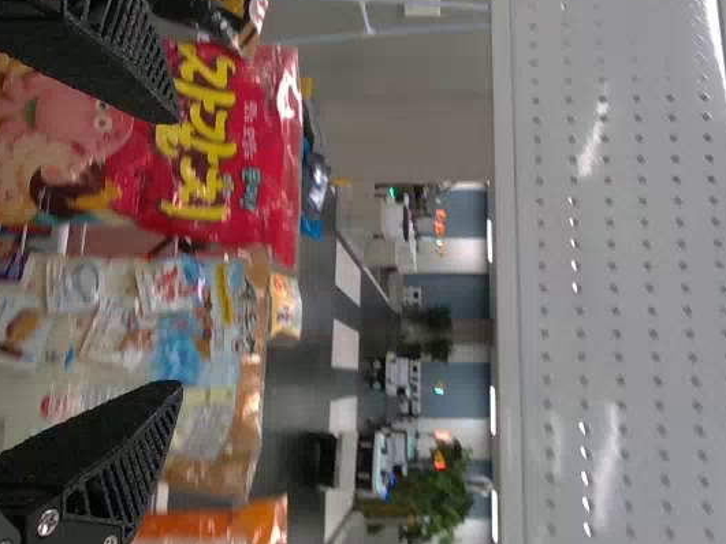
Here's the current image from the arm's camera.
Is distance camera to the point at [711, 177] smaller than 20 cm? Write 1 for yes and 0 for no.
0
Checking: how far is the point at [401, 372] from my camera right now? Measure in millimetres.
8709 mm or so.
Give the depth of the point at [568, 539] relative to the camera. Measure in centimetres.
Close to 34.9 cm.
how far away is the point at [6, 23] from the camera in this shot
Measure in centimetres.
10.8 cm or so.
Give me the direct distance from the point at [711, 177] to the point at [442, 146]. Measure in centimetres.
That's roughly 168.6 cm.
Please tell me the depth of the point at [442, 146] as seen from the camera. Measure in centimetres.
201.1 cm from the camera.
